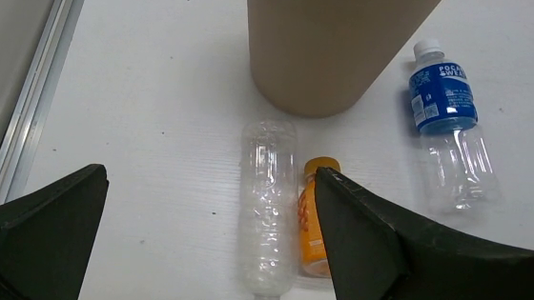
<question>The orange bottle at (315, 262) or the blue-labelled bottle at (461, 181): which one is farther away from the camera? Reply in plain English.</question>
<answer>From the camera's viewpoint, the farther of the orange bottle at (315, 262) and the blue-labelled bottle at (461, 181) is the blue-labelled bottle.</answer>
